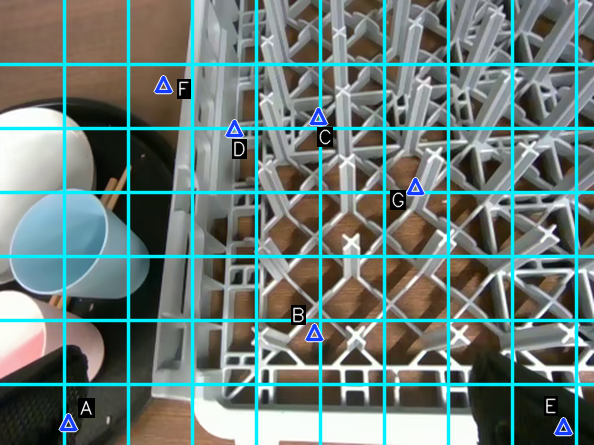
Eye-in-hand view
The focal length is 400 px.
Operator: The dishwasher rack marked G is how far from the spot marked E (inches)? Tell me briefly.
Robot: Somewhere around 9.4 inches.
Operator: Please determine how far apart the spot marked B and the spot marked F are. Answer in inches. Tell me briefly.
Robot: They're about 11.7 inches apart.
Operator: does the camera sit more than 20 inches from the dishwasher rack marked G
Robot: Nope.
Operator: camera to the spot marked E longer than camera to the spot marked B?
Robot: Nope.
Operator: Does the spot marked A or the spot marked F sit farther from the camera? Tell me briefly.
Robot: The more distant is the spot marked F.
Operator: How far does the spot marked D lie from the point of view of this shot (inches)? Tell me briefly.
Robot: It's 14.2 inches away.
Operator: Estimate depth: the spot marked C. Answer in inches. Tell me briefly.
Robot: I'd say 14.0 inches.
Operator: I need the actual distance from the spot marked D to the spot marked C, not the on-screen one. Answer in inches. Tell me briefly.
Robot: 3.0 inches or so.
